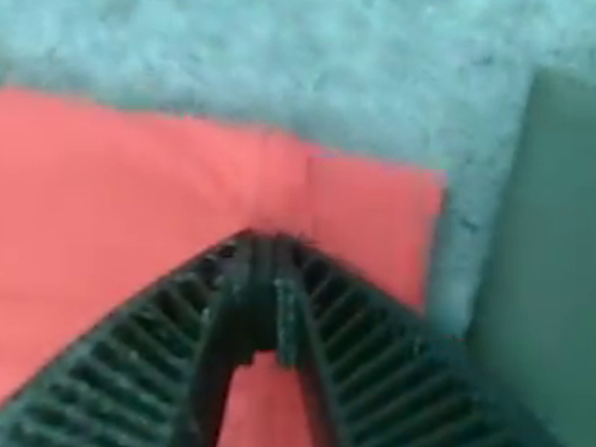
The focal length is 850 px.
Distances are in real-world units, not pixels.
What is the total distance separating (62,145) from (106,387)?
4.1 cm

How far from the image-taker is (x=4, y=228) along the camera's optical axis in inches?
4.99

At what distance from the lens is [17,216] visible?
126 millimetres

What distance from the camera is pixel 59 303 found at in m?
0.13

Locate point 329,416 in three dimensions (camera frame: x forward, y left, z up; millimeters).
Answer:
(98, -4, -21)

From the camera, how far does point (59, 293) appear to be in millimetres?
129

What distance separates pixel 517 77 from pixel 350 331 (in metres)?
0.04

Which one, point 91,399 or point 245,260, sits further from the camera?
point 245,260

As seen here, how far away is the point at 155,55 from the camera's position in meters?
0.12

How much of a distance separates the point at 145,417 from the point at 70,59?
2.18 inches

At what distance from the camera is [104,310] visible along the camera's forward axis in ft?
0.42

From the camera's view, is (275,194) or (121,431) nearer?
(121,431)

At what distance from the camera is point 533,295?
125 millimetres

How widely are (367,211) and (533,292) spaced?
2.7cm

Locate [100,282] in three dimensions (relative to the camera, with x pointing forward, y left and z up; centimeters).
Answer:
(12.8, 2.9, -0.9)

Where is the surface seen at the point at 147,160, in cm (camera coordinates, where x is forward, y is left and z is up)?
(12.4, 2.2, 0.9)

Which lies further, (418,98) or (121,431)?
(418,98)

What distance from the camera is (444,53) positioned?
0.402 ft

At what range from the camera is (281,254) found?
0.401ft

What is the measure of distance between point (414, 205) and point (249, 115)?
0.093 feet

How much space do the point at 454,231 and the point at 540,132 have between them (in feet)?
0.07
